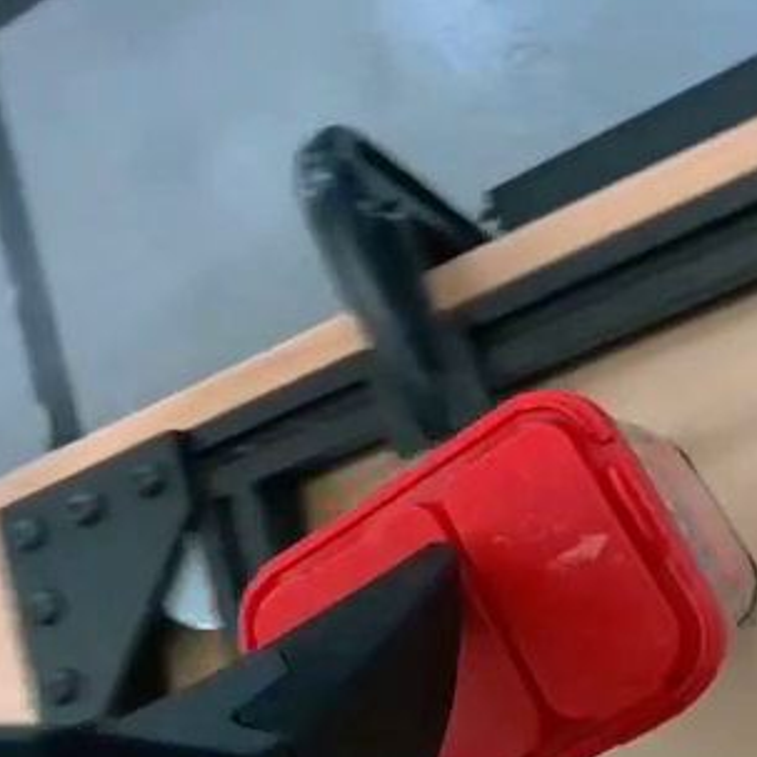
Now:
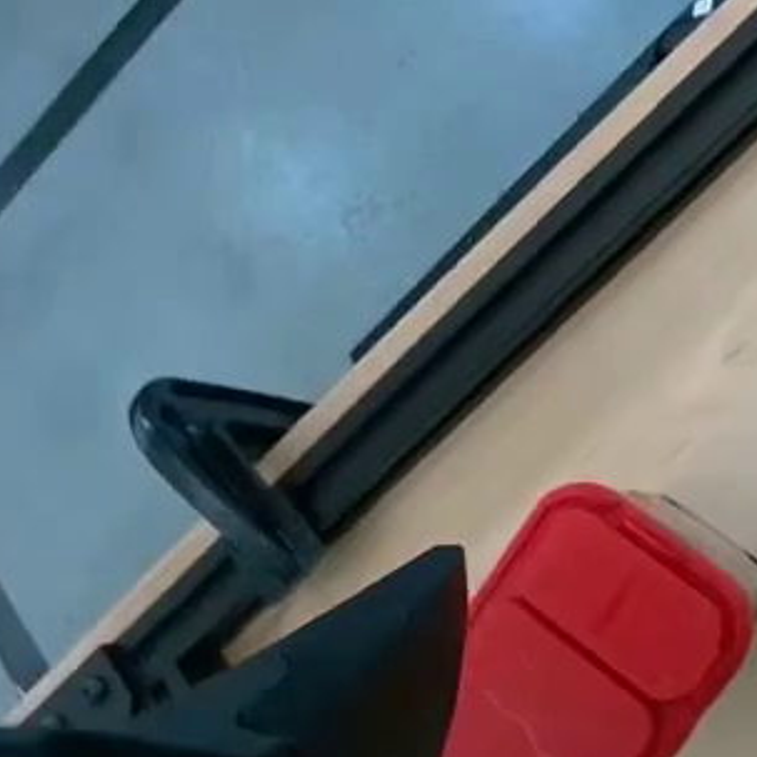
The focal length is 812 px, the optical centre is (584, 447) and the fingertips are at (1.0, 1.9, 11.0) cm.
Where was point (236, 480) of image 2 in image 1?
[402, 285]
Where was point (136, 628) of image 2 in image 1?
[220, 422]
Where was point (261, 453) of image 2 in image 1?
[430, 266]
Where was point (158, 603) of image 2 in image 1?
[258, 401]
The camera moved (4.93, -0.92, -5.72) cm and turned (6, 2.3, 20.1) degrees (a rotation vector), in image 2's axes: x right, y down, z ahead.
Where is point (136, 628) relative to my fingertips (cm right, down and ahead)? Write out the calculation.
Same point in image 1: (220, 422)
Lens distortion: small
Corrected for the turn = (220, 422) rotated by (-6, -2.3, -20.1) degrees = (206, 642)
Disparity in x = 206 - 136 = 70 px
Pixels from centre = 206 - 584 = -378 px
Depth = (focal length × move right - pixels from centre × move ahead) / disparity = (812 × 4.93 - (-378) × (-5.72)) / 70 = (4003.16 - 2162.16) / 70 = 1841 / 70 = 26.3 cm
Right of the camera ≈ -14.7 cm
Down from the camera ≈ 5.9 cm
From the fingertips = (right, down, depth) - fingertips = (-14.7, 5.9, 26.3) - (1.0, 1.9, 11.0) = (-15.7, 4.0, 15.3) cm
Between the fingers? no
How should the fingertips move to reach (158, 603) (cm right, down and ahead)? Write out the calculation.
Same point in image 1: (258, 401)
Lens distortion: small
Corrected for the turn = (258, 401) rotated by (-6, -2.3, -20.1) degrees = (237, 608)
Disparity in x = 237 - 158 = 79 px
Pixels from centre = 237 - 584 = -347 px
Depth = (focal length × move right - pixels from centre × move ahead) / disparity = (812 × 4.93 - (-347) × (-5.72)) / 79 = (4003.16 - 1984.84) / 79 = 2018.32 / 79 = 25.5 cm
Right of the camera ≈ -13.5 cm
Down from the camera ≈ 5.0 cm
From the fingertips = (right, down, depth) - fingertips = (-13.5, 5.0, 25.5) - (1.0, 1.9, 11.0) = (-14.5, 3.1, 14.5) cm
Between the fingers? no
